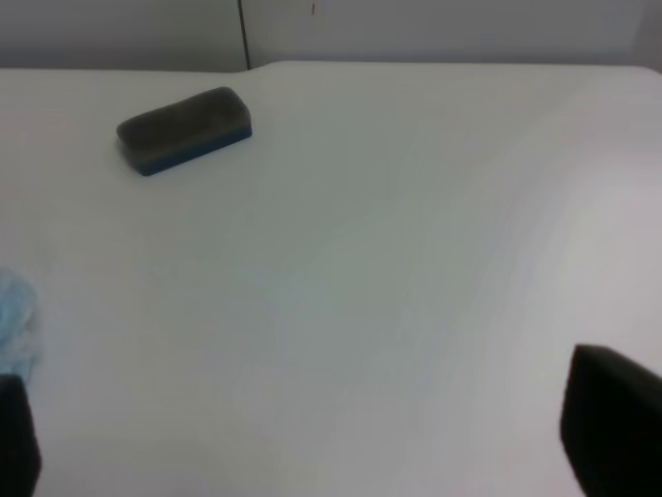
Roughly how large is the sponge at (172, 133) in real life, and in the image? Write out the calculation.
Real size ≈ 11.3 cm
Edge pixels: (124, 152), (245, 106)
Size in the image = sqrt((245 - 124)^2 + (152 - 106)^2) = 129 px
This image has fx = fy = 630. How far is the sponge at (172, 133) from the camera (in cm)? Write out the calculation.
Distance from the camera = focal length * real size / size in the image = 630 * 11.3 / 129 = 55.2 cm
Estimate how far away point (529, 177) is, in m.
0.524
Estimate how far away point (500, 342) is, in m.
0.427
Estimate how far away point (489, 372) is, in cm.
41.3
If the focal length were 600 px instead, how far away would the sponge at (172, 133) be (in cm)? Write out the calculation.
Distance from the camera = focal length * real size / size in the image = 600 * 11.3 / 129 = 52.6 cm
